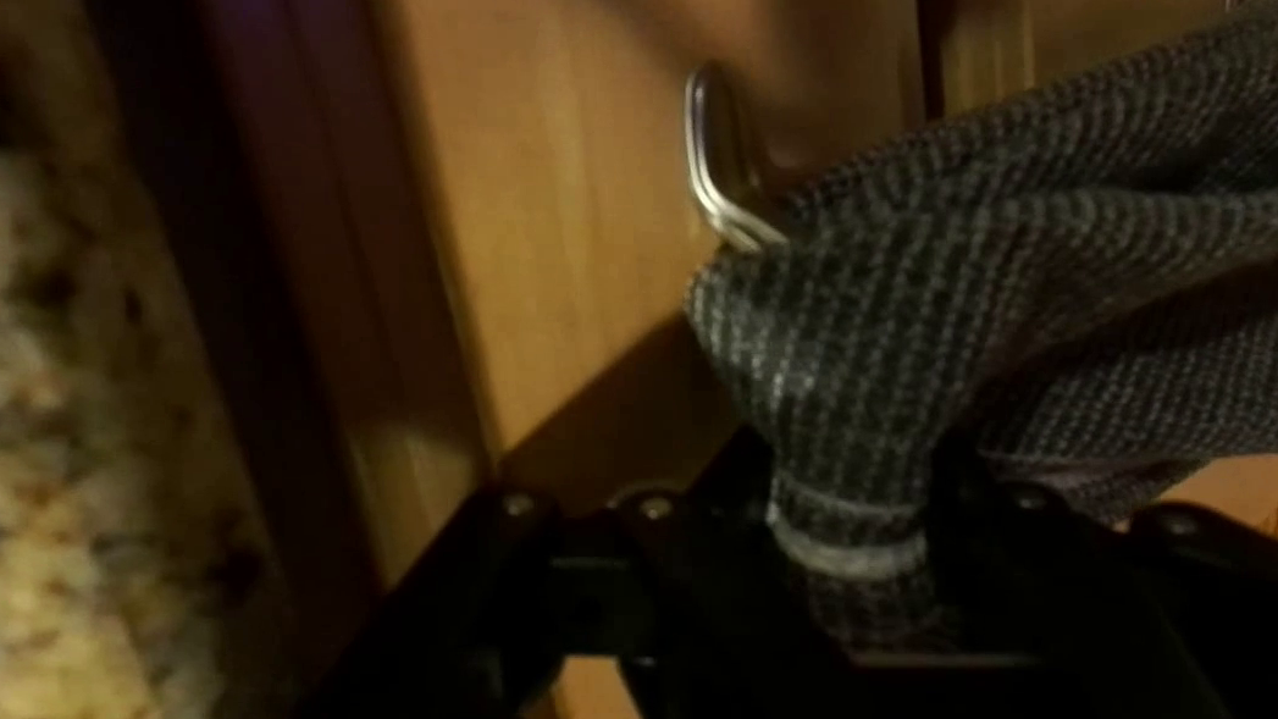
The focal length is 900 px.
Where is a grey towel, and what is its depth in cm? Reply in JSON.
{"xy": [1119, 276], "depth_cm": 13.6}
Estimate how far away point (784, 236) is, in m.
0.142
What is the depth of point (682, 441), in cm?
15.4
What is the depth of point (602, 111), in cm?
13.3
